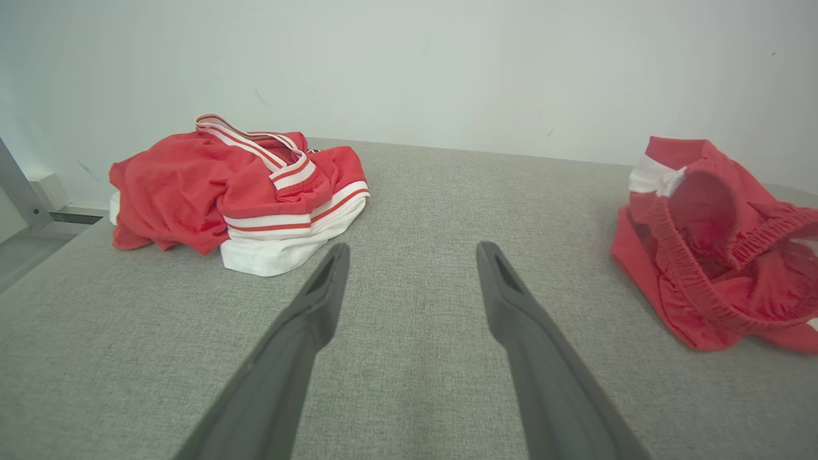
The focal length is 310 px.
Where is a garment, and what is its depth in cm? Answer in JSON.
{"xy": [231, 189], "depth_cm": 23.1}
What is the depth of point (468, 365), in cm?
18.9
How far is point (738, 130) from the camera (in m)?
0.604
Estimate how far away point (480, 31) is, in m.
0.539
